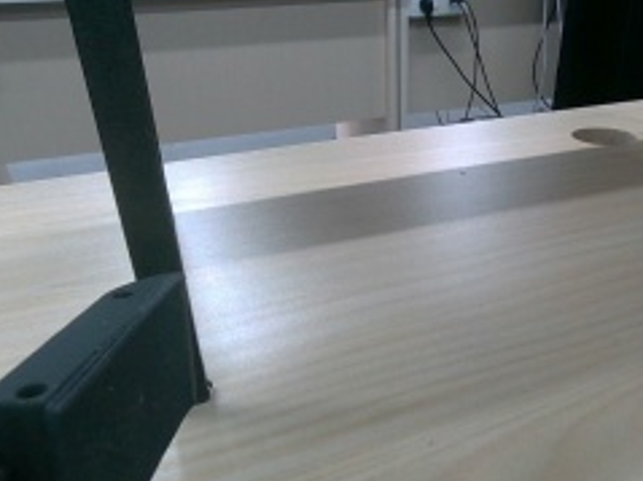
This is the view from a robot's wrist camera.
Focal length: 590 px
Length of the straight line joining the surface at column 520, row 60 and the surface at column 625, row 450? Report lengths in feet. Approximately 5.2 feet
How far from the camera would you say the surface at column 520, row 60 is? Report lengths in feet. Approximately 5.1 feet
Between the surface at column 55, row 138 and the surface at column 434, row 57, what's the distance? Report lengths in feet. Approximately 3.0 feet
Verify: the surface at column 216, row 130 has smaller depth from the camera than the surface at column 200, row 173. No
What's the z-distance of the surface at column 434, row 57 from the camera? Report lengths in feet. Approximately 4.9 feet
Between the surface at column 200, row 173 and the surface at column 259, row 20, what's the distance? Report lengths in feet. Approximately 3.5 feet
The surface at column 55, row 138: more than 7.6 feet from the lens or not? No
